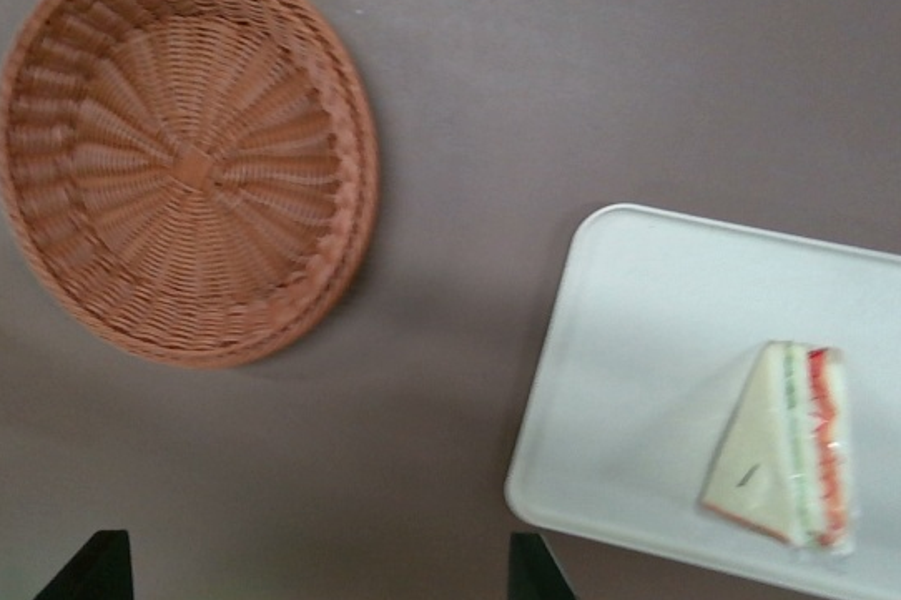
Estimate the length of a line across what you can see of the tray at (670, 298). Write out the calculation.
Actual size ~ 26.8 cm
Edges: (699, 564), (779, 232)
Apparent size = sqrt((779 - 699)**2 + (564 - 232)**2) = 342 px
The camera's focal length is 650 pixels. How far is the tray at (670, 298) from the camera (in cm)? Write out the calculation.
Depth = focal length * actual size / apparent size = 650 * 26.8 / 342 = 50.9 cm
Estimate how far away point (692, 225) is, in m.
0.455
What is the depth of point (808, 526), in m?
0.423
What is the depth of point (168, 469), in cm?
59.1
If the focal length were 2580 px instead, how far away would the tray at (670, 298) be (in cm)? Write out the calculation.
Depth = focal length * actual size / apparent size = 2580 * 26.8 / 342 = 202.2 cm
